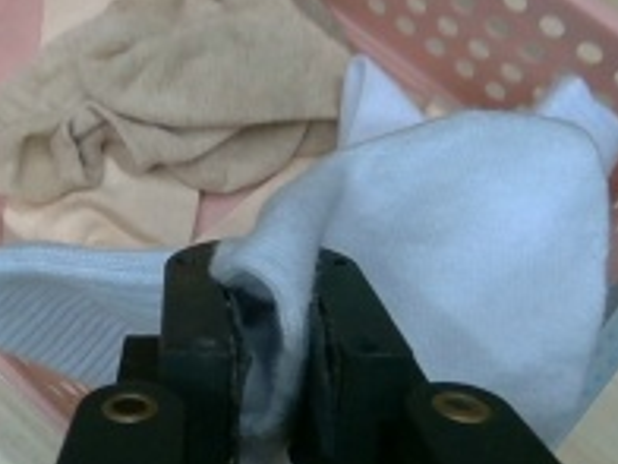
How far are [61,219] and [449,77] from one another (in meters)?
0.17

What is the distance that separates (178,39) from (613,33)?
0.15m

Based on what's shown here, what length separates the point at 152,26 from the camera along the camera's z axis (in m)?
0.28

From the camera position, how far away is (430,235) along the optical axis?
0.14 metres

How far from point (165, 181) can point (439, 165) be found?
0.553ft

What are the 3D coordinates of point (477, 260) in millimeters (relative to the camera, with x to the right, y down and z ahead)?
(32, 6, 141)

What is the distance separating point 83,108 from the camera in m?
0.27

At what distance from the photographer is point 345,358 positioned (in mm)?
75

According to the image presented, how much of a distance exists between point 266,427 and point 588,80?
0.21 meters

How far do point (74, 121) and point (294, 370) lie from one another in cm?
21.5

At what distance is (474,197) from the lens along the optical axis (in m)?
0.14

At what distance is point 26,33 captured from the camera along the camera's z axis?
29.9cm

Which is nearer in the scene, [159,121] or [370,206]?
[370,206]

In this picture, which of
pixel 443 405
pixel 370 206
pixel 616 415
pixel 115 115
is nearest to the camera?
pixel 443 405

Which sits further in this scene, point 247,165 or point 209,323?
point 247,165

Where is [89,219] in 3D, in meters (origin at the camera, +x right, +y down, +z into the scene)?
(-0.092, -0.005, 0.277)

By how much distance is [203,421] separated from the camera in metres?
0.07

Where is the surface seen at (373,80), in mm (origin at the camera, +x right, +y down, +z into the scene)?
(23, -57, 268)

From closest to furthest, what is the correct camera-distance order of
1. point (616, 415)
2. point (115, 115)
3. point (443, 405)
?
point (443, 405) → point (115, 115) → point (616, 415)

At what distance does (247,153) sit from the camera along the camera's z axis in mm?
286

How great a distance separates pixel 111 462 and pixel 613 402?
0.28 metres

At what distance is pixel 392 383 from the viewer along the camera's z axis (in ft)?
0.25

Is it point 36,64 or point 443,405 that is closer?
point 443,405
